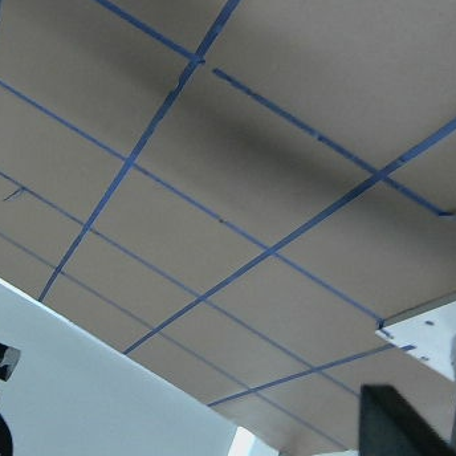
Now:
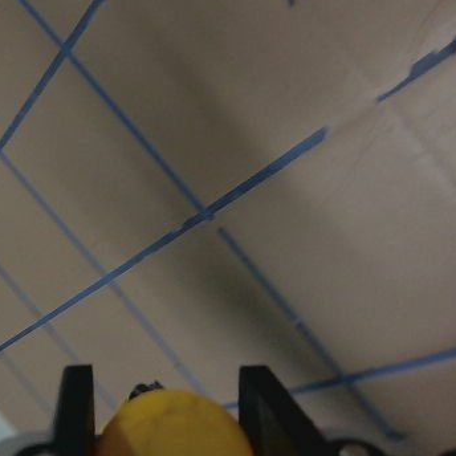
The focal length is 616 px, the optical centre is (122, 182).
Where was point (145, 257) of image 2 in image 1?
[155, 127]
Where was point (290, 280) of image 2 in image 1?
[297, 96]
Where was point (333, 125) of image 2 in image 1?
out of view
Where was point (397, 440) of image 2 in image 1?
[445, 220]
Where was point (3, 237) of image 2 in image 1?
[22, 159]
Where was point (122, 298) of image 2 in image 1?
[149, 176]
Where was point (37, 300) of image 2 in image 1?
[74, 208]
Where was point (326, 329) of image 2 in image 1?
[345, 133]
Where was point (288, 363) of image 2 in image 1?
[320, 182]
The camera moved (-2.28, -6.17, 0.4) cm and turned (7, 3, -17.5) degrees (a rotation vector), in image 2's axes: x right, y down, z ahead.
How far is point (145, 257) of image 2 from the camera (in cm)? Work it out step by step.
In image 1: (155, 127)
Lens distortion: small
Corrected for the turn = (155, 127) rotated by (-7, -3, 17.5) degrees = (127, 209)
Parallax in y = 209 - 257 = -48 px
Pixels from centre = 209 - 182 = 27 px
Depth = (focal length · move down - pixels from centre · move ahead) / parallax = (616 · (-6.17) - 27 · 0.4) / (-48) = (-3800.72 - 10.8) / (-48) = -3811.52 / (-48) = 79.4 cm
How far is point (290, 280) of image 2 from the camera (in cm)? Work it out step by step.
In image 1: (297, 96)
Lens distortion: small
Corrected for the turn = (297, 96) rotated by (-7, -3, 17.5) degrees = (268, 222)
Parallax in y = 222 - 280 = -58 px
Pixels from centre = 222 - 182 = 40 px
Depth = (focal length · move down - pixels from centre · move ahead) / parallax = (616 · (-6.17) - 40 · 0.4) / (-58) = (-3800.72 - 16) / (-58) = -3816.72 / (-58) = 65.8 cm
